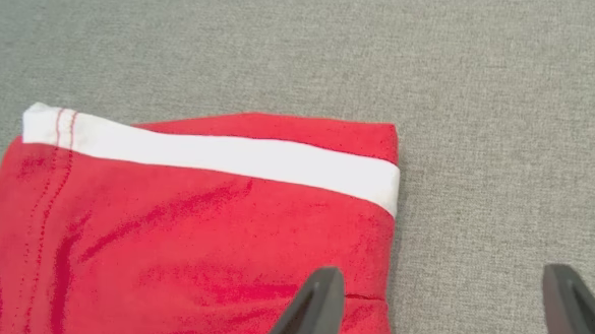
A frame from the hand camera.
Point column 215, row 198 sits 21.2 centimetres from the camera.
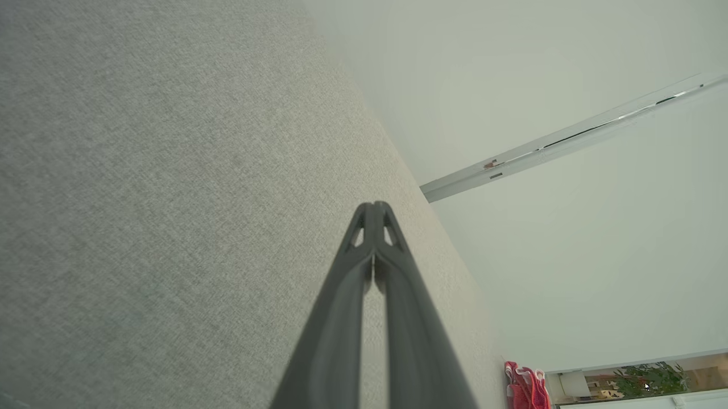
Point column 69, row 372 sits 10.8 centimetres from the camera.
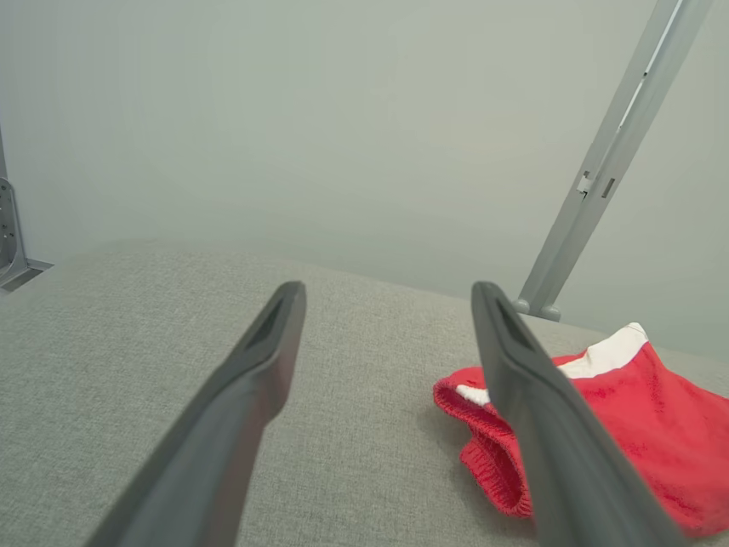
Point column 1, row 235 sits 76.6 centimetres from the camera.
